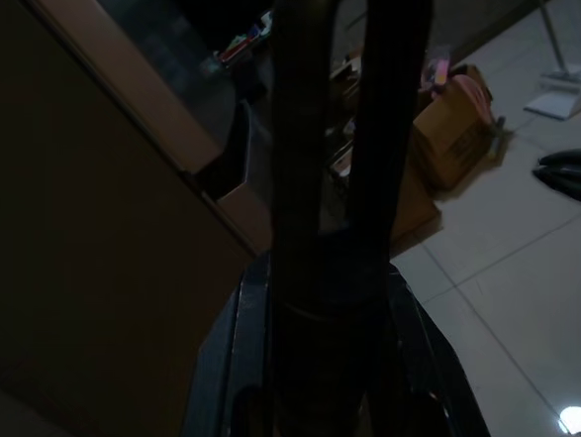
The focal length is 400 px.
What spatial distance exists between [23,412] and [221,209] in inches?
18.73

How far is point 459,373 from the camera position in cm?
6.7

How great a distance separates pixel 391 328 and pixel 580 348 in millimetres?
1061

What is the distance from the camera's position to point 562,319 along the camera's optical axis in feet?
3.09

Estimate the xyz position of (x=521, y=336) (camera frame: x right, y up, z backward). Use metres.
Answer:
(0.565, -0.289, -0.972)

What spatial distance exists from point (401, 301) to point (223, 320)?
34 millimetres

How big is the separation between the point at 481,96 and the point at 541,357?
88.3 cm

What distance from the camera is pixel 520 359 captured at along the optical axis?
0.94 m

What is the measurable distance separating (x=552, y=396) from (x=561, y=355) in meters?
0.10

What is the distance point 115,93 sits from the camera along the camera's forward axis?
41.2 cm

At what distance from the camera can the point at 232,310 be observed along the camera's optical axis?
75mm

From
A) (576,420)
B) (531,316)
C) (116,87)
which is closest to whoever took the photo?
(116,87)

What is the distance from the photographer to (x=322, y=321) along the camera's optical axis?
0.07 metres

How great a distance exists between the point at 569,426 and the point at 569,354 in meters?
0.15

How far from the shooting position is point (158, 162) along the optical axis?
0.45m

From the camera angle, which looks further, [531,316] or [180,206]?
[531,316]

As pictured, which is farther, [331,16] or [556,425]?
[556,425]

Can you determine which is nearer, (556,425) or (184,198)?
(184,198)

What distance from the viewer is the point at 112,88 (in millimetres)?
410

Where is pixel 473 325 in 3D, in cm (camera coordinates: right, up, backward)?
(49.0, -28.6, -106.2)

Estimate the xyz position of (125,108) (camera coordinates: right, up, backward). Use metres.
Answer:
(-0.178, 0.118, -0.421)

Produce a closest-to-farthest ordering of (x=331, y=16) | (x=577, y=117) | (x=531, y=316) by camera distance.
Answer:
(x=331, y=16), (x=531, y=316), (x=577, y=117)

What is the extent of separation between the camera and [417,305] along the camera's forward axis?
76mm
